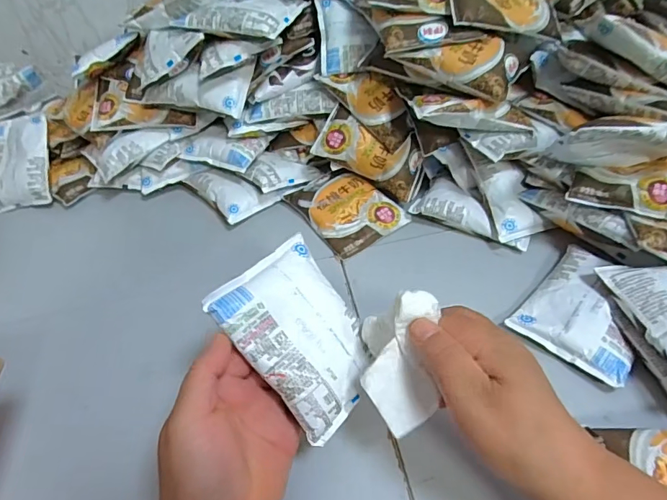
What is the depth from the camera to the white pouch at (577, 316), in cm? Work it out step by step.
Edge pixels: (506, 318), (623, 386)
Physical span across the line of sight ≈ 12.0 cm
Span in pixels = √((623 − 506)² + (386 − 318)²) = 135 px
Focal length ≈ 450 px
Depth = focal length × physical span ÷ span in pixels = 450 × 12.0 ÷ 135 = 40.0 cm
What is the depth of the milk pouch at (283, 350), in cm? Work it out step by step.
Edge pixels: (249, 268), (350, 413)
Physical span across the line of sight ≈ 12.7 cm
Span in pixels = √((350 − 249)² + (413 − 268)²) = 177 px
Depth = focal length × physical span ÷ span in pixels = 450 × 12.7 ÷ 177 = 32.3 cm
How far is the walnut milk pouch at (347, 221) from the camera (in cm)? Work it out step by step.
Edge pixels: (285, 196), (409, 220)
Physical span across the line of sight ≈ 14.8 cm
Span in pixels = √((409 − 285)² + (220 − 196)²) = 126 px
Depth = focal length × physical span ÷ span in pixels = 450 × 14.8 ÷ 126 = 52.9 cm
